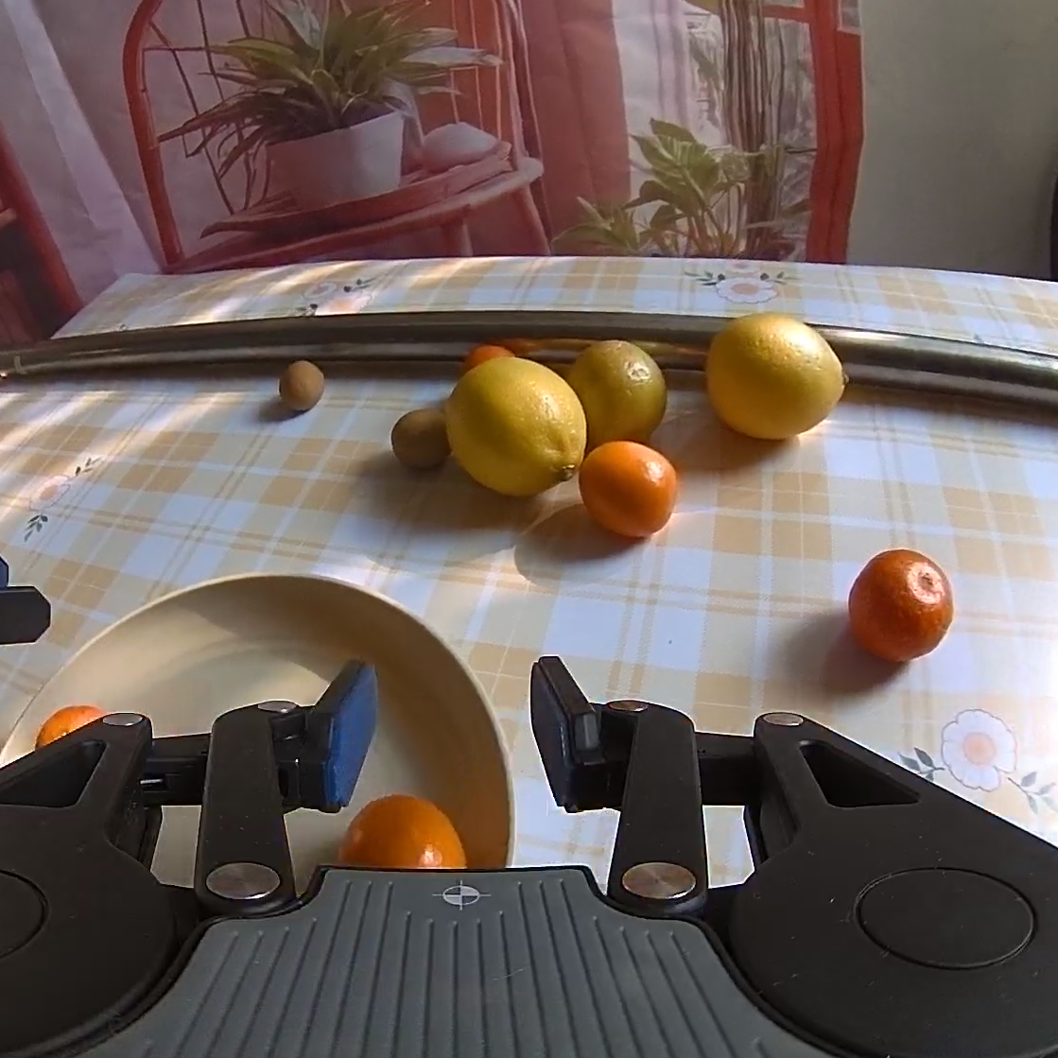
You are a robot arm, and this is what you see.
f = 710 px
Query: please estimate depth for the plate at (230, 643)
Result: About 267mm.
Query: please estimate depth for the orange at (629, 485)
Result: About 263mm.
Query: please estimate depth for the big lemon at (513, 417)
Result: About 275mm.
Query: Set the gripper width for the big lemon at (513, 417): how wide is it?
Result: Around 55mm, I'd say.
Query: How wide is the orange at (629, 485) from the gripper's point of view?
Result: It measures about 39mm.
